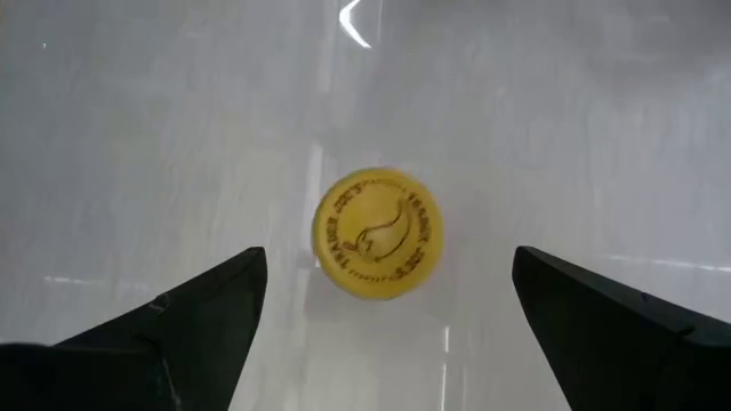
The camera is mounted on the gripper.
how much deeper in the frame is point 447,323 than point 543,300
approximately 140 millimetres
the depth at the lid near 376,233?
approximately 131 millimetres
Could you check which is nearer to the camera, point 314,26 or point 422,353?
point 422,353
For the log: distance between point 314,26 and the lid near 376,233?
approximately 198 millimetres
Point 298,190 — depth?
approximately 250 millimetres
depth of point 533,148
approximately 247 millimetres
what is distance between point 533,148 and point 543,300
approximately 179 millimetres
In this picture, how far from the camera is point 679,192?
approximately 238 millimetres
